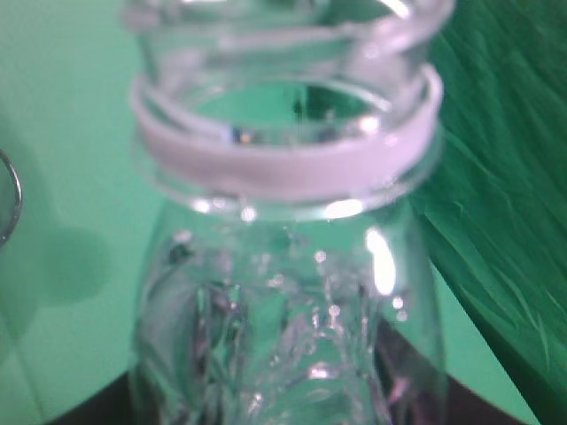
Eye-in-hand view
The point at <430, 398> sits 7 cm from the camera.
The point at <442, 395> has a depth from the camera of 7 cm.
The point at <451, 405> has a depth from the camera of 7 cm.
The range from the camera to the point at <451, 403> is 7 cm.
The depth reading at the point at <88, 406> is 7 cm.
